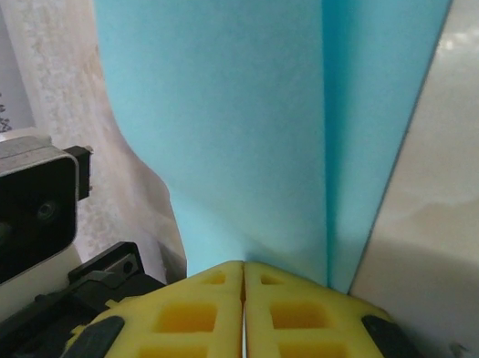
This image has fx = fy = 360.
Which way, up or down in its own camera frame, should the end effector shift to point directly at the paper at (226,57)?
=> up
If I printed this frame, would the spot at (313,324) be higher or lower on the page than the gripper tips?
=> lower
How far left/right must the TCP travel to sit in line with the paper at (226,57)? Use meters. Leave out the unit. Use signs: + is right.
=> -0.004
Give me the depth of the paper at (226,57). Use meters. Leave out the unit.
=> 0.069
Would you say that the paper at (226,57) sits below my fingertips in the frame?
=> no
